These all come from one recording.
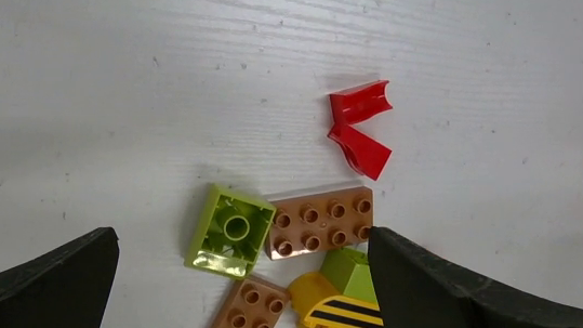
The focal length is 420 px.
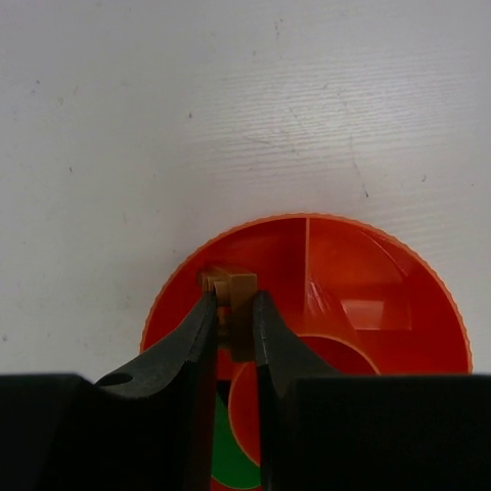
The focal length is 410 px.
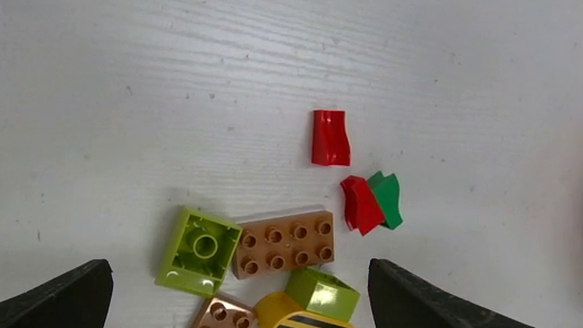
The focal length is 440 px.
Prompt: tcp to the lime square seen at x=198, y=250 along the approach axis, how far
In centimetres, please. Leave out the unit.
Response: 5.5

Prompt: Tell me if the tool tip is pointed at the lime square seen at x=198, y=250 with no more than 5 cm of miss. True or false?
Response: False.

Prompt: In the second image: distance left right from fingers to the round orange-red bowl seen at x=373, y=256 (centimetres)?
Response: right by 7.5

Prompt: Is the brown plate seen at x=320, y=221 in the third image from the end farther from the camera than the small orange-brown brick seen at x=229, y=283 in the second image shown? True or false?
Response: True.

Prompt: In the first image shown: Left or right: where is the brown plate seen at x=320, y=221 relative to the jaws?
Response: right

